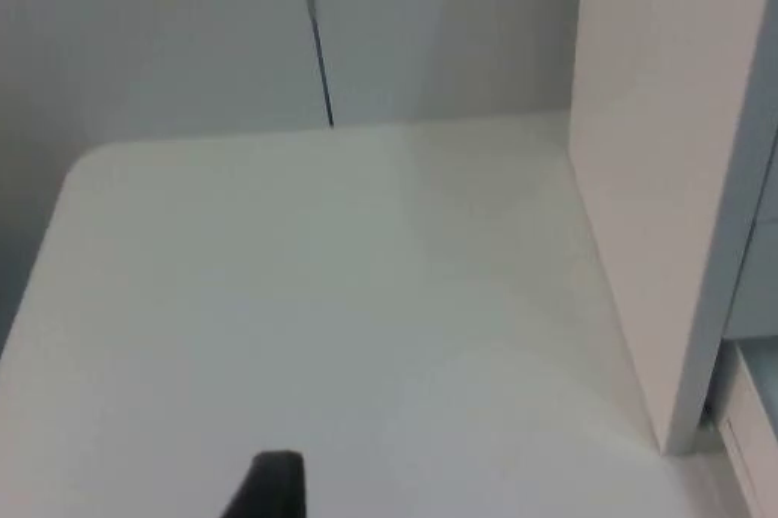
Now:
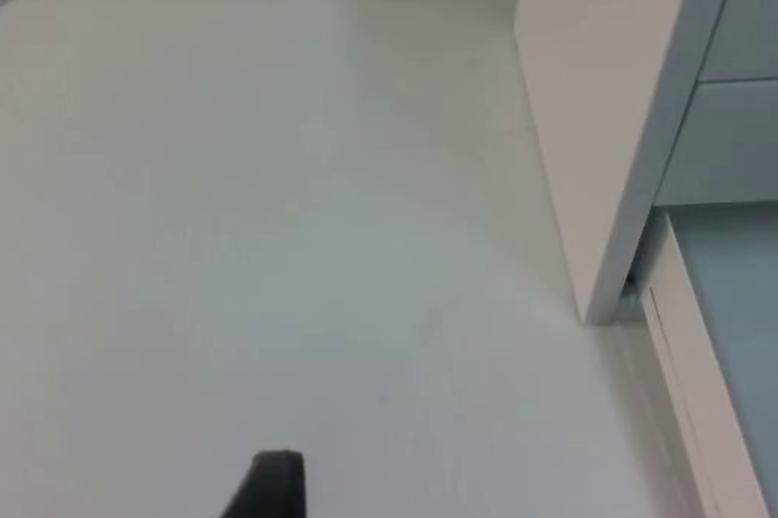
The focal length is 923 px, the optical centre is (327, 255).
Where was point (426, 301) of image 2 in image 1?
[500, 434]
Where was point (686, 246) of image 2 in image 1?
[760, 378]
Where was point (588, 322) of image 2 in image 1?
[668, 453]
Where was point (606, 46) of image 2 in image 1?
[661, 184]
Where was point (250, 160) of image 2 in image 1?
[318, 295]
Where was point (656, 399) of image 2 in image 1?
out of view
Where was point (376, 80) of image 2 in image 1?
[438, 209]
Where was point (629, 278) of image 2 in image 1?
[706, 407]
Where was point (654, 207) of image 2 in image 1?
[725, 339]
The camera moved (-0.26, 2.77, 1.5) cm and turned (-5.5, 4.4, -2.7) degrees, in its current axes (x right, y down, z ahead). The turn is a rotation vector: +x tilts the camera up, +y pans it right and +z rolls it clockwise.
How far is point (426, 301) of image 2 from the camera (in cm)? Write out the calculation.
Match in image 1: (500, 434)
Lens distortion: small
Corrected for the turn = (500, 434) rotated by (5.5, -4.4, 2.7) degrees = (419, 348)
Shift in y = 348 - 301 = 47 px
Pixels from centre = 348 - 255 = 93 px
Depth = (focal length × move down - pixels from centre × move ahead) / shift = (923 × 2.77 - 93 × 1.5) / 47 = (2556.71 - 139.5) / 47 = 2417.21 / 47 = 51.4 cm
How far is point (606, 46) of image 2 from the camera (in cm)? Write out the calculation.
Match in image 1: (661, 184)
Lens distortion: small
Corrected for the turn = (661, 184) rotated by (5.5, -4.4, 2.7) degrees = (591, 111)
Shift in y = 111 - 46 = 65 px
Pixels from centre = 111 - 255 = -144 px
Depth = (focal length × move down - pixels from centre × move ahead) / shift = (923 × 2.77 - (-144) × 1.5) / 65 = (2556.71 - (-216)) / 65 = 2772.71 / 65 = 42.7 cm
